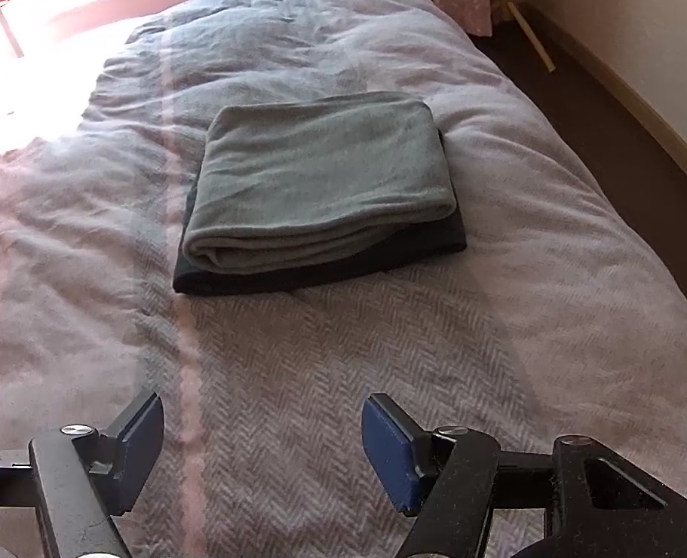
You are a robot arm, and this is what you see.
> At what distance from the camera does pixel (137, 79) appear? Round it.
The camera is 100 cm from pixel (137, 79).
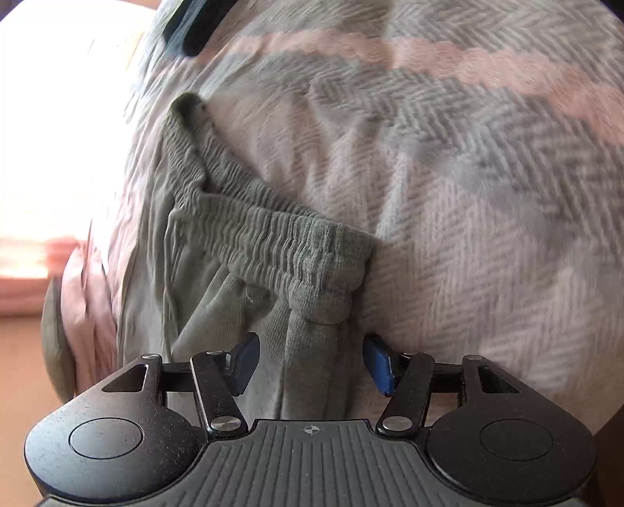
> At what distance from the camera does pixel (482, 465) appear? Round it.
The camera is 4 cm from pixel (482, 465).
